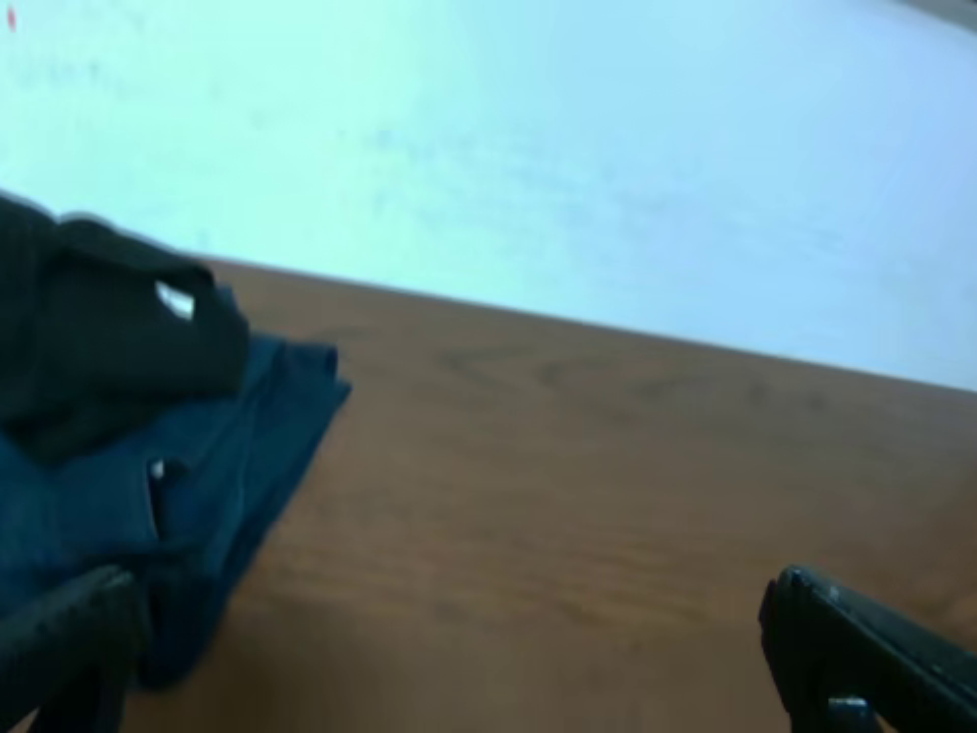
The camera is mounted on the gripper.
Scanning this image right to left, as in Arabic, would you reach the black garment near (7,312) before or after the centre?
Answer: after
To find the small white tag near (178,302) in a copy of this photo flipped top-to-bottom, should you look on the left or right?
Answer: left
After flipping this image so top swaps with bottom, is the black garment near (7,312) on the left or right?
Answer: left
